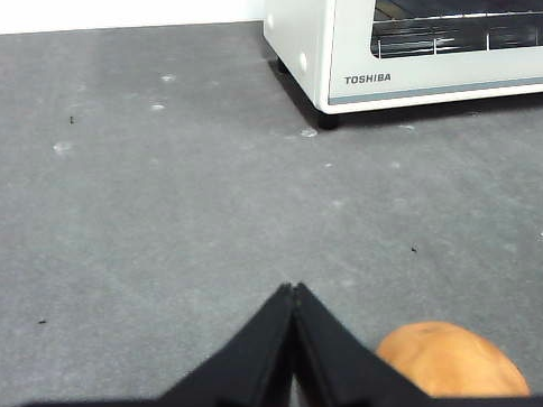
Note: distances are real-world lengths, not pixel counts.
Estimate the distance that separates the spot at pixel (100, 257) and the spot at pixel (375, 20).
0.267m
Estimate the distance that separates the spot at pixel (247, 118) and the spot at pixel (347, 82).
0.106m
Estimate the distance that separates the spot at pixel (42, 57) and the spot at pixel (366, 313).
0.503m
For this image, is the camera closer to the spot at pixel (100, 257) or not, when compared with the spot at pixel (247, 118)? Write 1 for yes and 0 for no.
1
